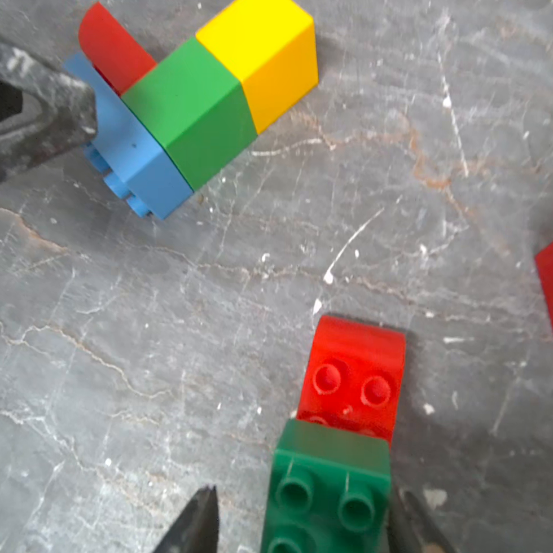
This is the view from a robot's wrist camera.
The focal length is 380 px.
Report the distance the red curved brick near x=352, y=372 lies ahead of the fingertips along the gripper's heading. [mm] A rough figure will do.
37mm
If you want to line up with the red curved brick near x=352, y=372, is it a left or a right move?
right
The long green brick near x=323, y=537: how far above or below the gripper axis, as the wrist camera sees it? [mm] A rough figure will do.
down: 5mm
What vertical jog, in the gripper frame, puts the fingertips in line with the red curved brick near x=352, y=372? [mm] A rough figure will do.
up: 10mm
